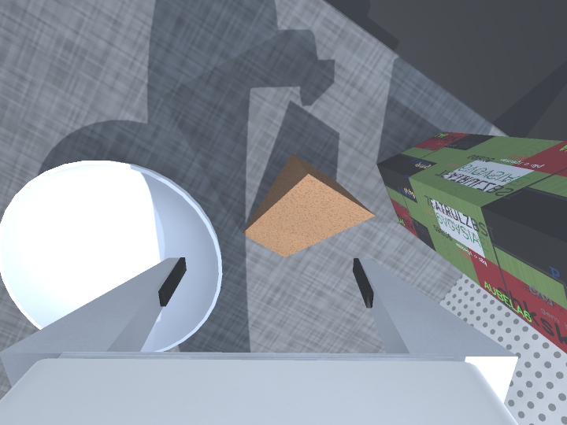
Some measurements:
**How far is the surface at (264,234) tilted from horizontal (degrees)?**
51°

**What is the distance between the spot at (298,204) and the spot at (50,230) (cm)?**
24 centimetres

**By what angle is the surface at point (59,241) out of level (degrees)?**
50°

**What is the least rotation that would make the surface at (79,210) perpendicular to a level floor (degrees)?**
46°

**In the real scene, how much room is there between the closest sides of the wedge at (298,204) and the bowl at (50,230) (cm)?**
4 centimetres

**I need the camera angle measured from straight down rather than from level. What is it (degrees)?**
17°

